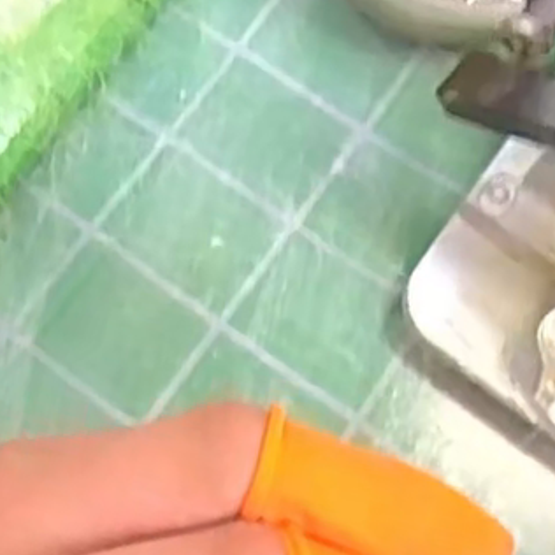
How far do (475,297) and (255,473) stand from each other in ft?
0.430

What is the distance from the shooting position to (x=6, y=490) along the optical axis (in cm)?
19.8

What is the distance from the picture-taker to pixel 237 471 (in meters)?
0.197

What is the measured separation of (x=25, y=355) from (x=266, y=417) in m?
0.131

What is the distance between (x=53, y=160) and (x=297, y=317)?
0.287ft

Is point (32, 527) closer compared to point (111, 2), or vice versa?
point (32, 527)

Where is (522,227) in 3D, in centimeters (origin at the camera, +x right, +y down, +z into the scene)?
(6.6, -1.4, 30.7)

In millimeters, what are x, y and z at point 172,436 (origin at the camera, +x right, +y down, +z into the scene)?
(-19, 28, 197)

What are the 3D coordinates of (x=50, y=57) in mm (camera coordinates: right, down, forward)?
(-69, -67, 323)

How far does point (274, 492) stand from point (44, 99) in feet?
0.539

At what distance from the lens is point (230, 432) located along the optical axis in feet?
0.649

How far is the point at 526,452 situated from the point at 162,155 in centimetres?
13.5

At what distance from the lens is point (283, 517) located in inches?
7.93

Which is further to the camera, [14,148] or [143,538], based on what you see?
[14,148]

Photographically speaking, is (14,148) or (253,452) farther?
(14,148)

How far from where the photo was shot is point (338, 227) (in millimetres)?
335

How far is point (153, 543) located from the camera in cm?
19.4

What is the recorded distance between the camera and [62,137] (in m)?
0.330

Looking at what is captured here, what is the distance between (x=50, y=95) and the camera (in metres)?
0.319

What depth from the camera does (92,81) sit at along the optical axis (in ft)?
1.073

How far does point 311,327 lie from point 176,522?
134 millimetres
